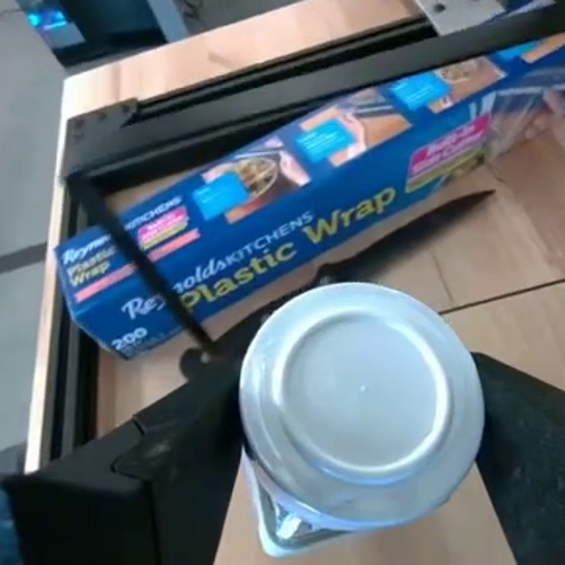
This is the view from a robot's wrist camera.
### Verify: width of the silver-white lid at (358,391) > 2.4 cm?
Yes.

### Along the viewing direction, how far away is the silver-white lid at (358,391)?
Roughly 3.5 in from the viewpoint.

